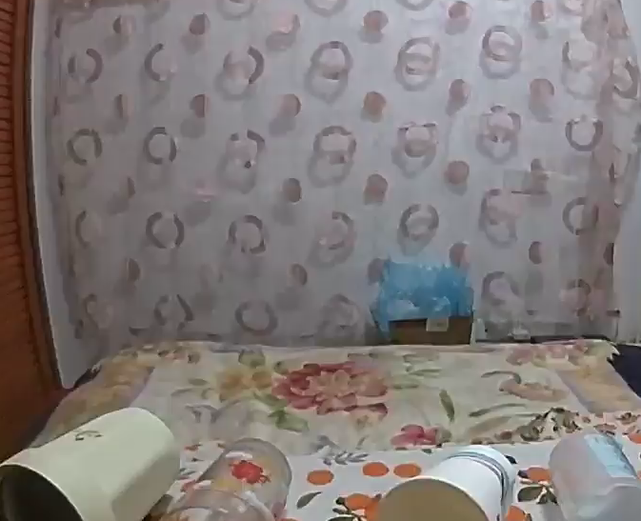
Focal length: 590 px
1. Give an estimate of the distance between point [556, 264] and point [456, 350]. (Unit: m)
~0.87 meters
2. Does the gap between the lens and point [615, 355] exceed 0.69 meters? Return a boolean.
True
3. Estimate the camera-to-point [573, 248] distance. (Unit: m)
~2.15 meters
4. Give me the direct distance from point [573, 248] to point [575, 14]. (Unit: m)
~0.96 meters
